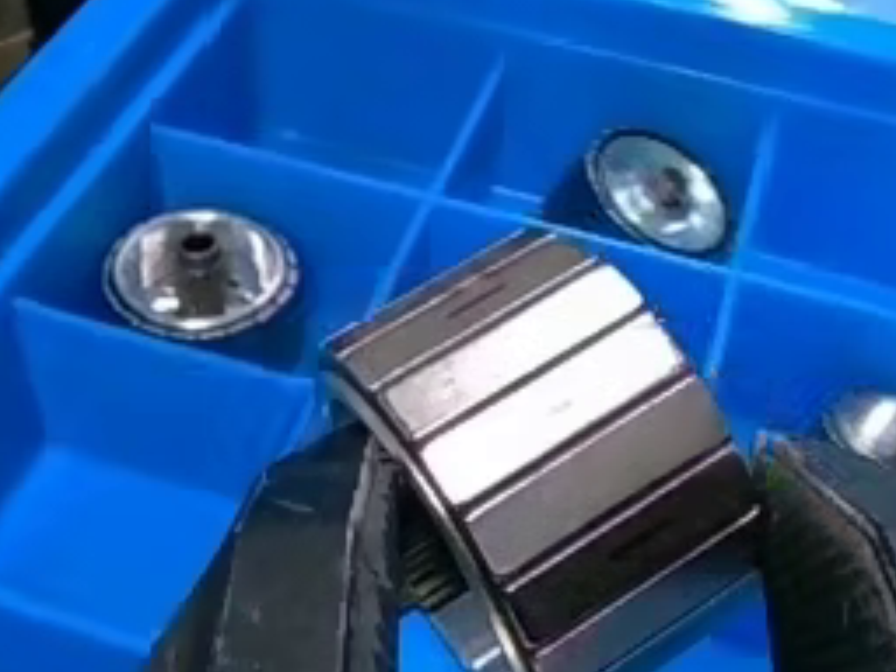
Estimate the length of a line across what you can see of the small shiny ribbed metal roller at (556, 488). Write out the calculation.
Physical size ≈ 3.2 cm
Opposite edges: (435, 282), (657, 659)
Size in pixels = sqrt((657 - 435)^2 + (659 - 282)^2) = 438 px
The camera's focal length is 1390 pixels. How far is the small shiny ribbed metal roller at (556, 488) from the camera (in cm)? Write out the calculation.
Distance = focal length * physical size / size in pixels = 1390 * 3.2 / 438 = 10.2 cm
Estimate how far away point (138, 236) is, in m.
0.24
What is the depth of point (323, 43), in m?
0.28
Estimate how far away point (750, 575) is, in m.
0.10
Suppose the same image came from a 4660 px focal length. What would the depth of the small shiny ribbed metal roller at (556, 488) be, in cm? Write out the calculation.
Distance = focal length * physical size / size in pixels = 4660 * 3.2 / 438 = 34.0 cm
